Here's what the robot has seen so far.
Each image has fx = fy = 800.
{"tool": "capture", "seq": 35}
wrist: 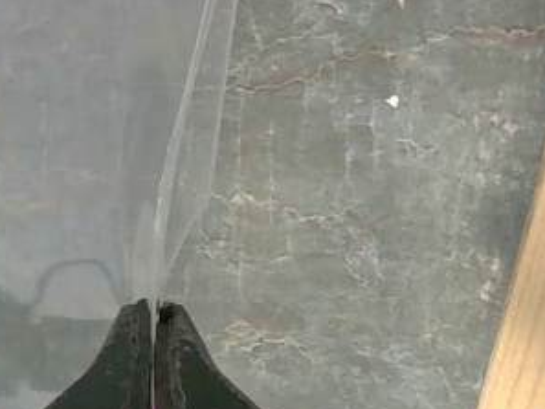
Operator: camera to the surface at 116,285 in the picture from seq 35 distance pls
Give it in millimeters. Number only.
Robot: 265
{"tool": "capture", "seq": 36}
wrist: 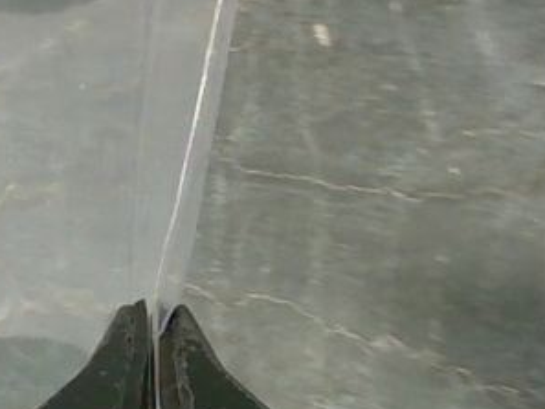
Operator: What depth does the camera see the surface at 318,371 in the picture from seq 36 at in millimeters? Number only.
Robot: 181
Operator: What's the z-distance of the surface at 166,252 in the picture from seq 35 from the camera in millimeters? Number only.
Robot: 249
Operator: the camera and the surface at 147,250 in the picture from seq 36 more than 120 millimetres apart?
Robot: yes
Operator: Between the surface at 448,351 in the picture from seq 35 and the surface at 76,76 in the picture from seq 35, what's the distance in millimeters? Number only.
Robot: 152
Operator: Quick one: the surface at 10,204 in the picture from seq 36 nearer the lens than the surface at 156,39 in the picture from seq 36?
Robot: no
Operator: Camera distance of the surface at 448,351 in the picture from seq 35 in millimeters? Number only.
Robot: 198
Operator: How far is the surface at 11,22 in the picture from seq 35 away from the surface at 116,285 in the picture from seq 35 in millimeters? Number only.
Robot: 106
